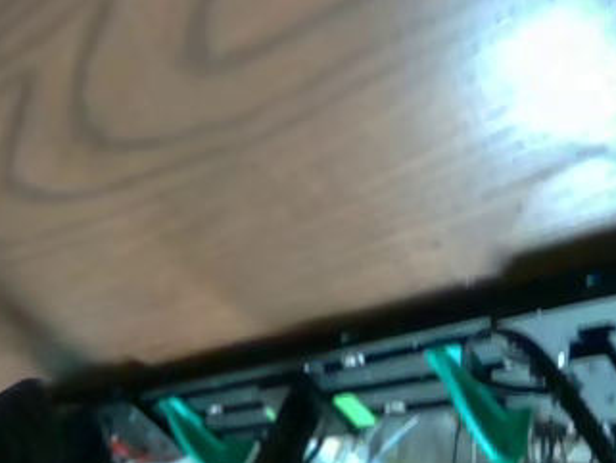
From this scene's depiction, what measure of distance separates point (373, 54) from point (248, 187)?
0.105 m

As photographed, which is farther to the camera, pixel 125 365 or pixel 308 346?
pixel 125 365

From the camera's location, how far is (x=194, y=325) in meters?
0.420

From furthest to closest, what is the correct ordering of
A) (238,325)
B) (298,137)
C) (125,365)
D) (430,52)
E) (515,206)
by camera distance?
(125,365), (238,325), (298,137), (515,206), (430,52)

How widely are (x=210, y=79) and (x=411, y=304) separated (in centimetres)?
14.9

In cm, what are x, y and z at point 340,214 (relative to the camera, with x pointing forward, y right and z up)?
(29.9, 1.6, 0.9)

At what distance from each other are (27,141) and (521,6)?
0.935 feet

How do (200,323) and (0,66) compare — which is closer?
(0,66)

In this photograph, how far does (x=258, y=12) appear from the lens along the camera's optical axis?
24.6cm

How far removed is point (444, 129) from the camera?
0.245 metres

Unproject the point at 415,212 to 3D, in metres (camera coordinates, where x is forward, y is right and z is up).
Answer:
(0.280, 0.049, 0.009)

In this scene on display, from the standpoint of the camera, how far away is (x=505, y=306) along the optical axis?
0.882 ft

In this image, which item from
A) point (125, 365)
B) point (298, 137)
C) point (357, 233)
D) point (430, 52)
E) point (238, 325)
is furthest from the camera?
point (125, 365)

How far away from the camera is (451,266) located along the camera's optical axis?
0.957 ft

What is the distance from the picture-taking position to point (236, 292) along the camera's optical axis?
377 mm

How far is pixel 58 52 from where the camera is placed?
0.308 metres

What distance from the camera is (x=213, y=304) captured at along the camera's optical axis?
15.55 inches

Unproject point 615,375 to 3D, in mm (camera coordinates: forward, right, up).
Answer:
(259, 130, -61)

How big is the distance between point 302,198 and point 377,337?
0.087m

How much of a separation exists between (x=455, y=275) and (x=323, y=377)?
0.380 feet

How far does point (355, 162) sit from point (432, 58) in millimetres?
64

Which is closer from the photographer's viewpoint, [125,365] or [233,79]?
[233,79]

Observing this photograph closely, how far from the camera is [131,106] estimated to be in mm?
311
